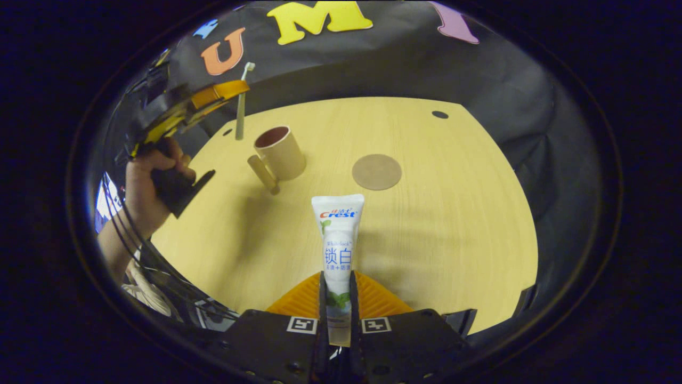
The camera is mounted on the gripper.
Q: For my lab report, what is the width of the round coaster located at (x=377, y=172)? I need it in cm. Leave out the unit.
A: 9.1
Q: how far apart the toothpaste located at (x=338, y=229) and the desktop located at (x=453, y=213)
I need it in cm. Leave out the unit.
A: 20.6
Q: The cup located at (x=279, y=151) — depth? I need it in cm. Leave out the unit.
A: 26.2
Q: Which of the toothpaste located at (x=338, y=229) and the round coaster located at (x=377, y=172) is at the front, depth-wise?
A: toothpaste
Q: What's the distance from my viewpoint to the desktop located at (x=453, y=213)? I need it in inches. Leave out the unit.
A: 9.0
